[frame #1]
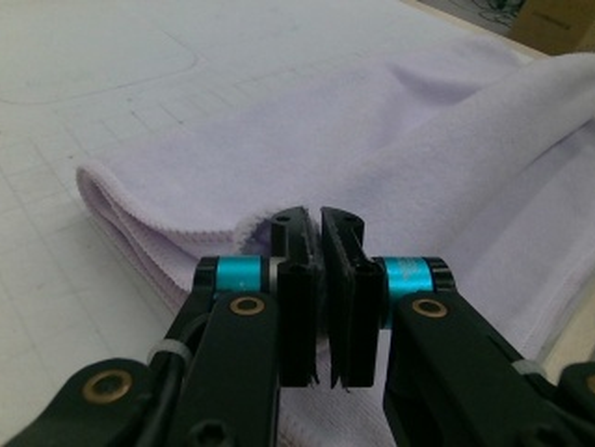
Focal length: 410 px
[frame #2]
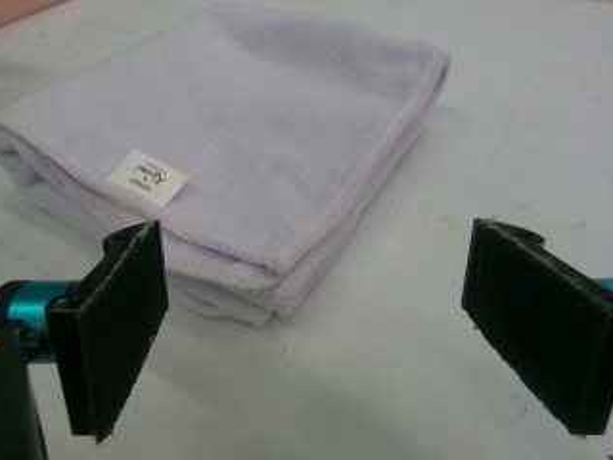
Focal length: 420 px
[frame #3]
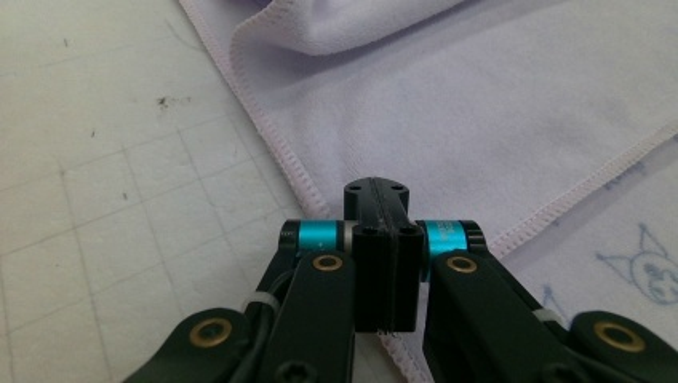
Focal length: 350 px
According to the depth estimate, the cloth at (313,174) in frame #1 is 8 inches from the camera.
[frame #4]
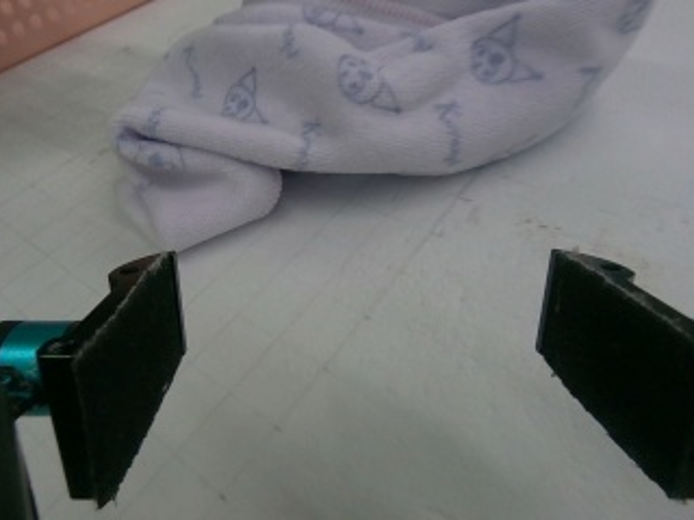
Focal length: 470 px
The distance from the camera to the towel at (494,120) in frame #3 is 6 inches.
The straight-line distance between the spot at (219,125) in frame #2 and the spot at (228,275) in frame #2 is 4 inches.
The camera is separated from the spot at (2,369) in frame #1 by 5 inches.
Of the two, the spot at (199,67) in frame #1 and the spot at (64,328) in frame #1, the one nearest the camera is the spot at (64,328) in frame #1.
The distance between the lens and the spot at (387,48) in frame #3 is 7 inches.
